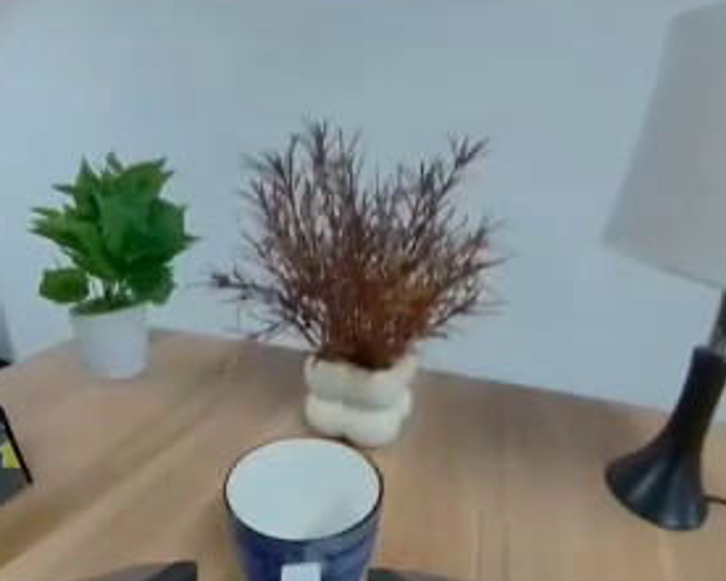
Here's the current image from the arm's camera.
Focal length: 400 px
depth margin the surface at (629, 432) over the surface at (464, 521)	141 millimeters
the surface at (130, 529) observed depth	206 millimeters
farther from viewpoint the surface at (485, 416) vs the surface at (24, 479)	The surface at (485, 416)
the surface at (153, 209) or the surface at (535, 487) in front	The surface at (535, 487)
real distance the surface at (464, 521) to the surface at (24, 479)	348 millimeters
